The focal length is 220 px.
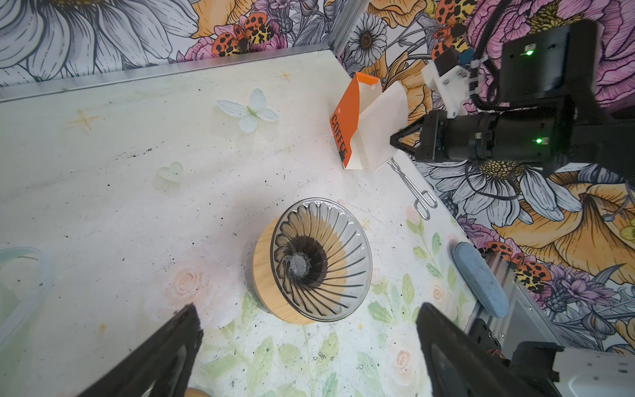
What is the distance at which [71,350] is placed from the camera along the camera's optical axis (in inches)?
9.36

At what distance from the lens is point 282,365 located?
30.9cm

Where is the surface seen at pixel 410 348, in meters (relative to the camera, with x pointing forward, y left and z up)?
(0.396, -0.180, -0.262)

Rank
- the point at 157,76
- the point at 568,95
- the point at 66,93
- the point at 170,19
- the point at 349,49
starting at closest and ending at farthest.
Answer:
1. the point at 568,95
2. the point at 66,93
3. the point at 170,19
4. the point at 157,76
5. the point at 349,49

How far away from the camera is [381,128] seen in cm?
40.7

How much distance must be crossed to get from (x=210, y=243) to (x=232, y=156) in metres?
0.147

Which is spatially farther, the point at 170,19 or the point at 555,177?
the point at 555,177

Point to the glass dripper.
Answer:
(321, 260)

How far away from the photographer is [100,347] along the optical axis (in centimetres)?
24.7

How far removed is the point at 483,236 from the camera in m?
0.621

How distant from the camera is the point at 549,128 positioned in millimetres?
228

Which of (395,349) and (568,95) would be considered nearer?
(568,95)

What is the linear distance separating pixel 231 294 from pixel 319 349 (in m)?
0.153

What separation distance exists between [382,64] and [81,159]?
26.77 inches

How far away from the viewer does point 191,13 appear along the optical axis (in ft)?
1.284

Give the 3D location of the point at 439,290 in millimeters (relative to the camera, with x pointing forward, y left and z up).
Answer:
(473, -275, -197)

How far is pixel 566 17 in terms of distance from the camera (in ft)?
1.236

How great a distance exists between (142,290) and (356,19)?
2.459ft
